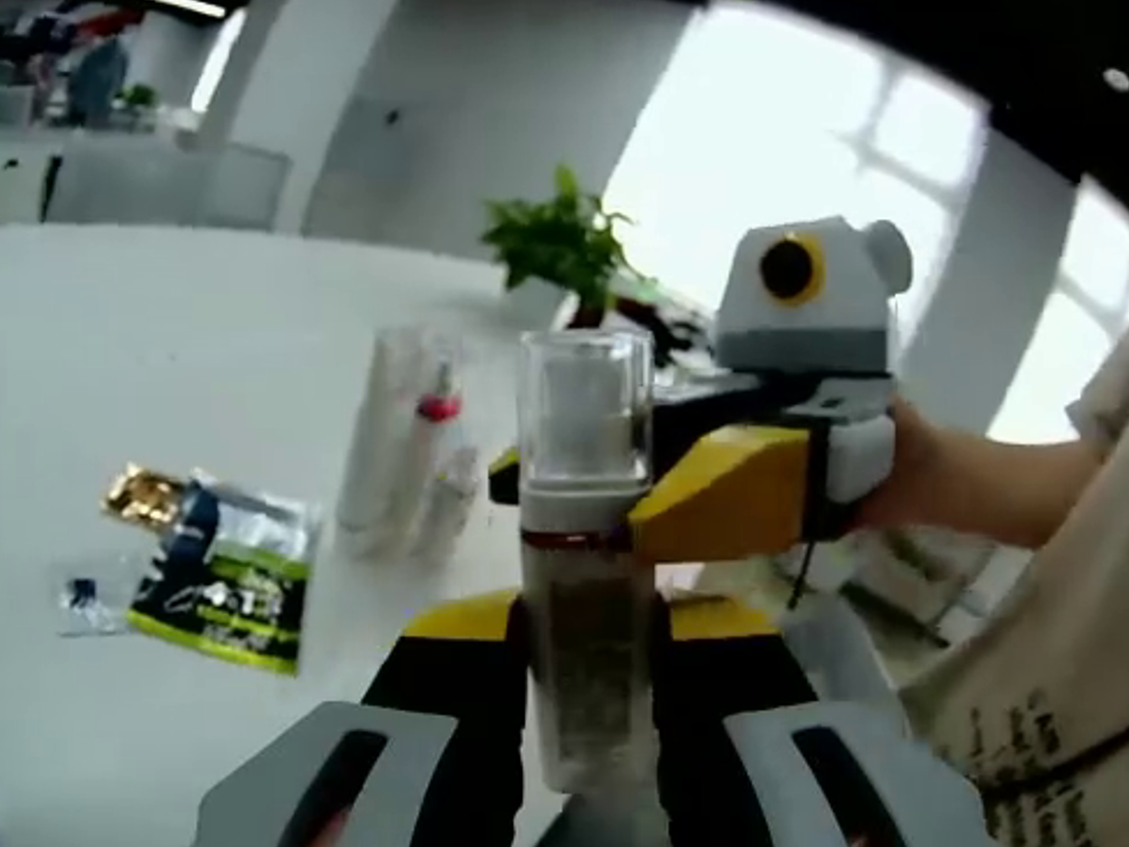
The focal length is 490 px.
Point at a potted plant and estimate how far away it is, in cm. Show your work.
Pixel: (558, 241)
Edge pixels: (492, 204), (616, 270)
Size in pixels = √((616 − 492)² + (270 − 204)²) = 140 px
Actual size ≈ 33.7 cm
Depth = focal length × actual size / size in pixels = 490 × 33.7 / 140 = 118.0 cm
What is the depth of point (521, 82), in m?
2.531
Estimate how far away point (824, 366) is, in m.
0.171
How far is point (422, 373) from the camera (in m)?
0.311
